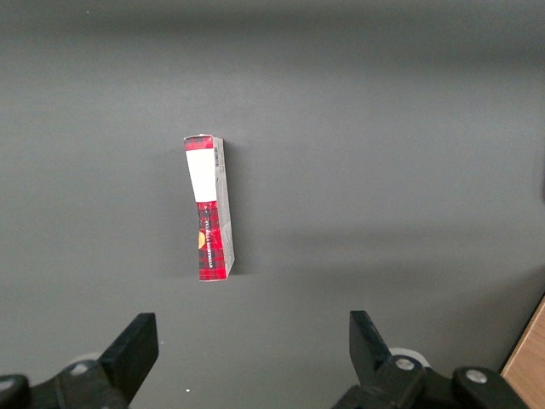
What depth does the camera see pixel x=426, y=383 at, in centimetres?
9.5 centimetres
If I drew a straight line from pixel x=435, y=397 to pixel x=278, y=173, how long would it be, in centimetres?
44.9 centimetres
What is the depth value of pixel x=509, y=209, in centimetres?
53.8 centimetres
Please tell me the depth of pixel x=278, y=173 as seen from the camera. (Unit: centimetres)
52.6 centimetres
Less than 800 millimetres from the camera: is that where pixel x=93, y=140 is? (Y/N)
Y
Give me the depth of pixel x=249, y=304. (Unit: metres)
0.570 metres
